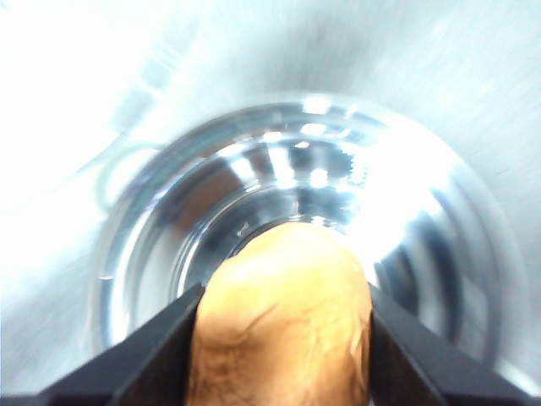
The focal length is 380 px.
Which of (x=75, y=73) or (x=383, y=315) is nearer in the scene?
(x=383, y=315)

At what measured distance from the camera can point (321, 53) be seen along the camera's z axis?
0.400m

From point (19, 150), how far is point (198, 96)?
20.4cm

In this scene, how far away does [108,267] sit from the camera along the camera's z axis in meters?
0.232

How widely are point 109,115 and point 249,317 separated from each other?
15.52 inches

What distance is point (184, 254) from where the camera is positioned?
0.993 feet

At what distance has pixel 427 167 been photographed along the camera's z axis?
221 millimetres

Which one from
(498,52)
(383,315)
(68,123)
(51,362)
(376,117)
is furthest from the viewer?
(68,123)

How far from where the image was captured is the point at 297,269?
0.085m

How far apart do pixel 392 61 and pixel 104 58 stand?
318 millimetres

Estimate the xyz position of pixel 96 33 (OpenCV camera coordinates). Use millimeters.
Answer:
(-212, -197, 450)

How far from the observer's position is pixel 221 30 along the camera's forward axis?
0.425 meters

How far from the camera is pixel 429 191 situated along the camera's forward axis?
22.6 cm

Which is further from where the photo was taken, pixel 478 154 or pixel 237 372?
pixel 478 154

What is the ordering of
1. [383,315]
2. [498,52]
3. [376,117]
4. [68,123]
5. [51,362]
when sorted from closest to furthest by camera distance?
1. [383,315]
2. [376,117]
3. [51,362]
4. [498,52]
5. [68,123]

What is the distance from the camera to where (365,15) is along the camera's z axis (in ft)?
1.330

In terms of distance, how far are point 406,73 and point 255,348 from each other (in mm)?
366

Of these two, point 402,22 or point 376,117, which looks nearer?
point 376,117

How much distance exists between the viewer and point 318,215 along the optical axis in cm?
30.1

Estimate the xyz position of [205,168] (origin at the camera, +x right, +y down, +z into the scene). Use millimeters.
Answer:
(-50, -23, 263)

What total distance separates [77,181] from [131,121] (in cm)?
8.3

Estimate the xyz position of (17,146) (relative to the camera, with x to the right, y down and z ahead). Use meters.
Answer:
(-0.283, -0.060, 0.418)

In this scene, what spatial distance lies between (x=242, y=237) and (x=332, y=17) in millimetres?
261
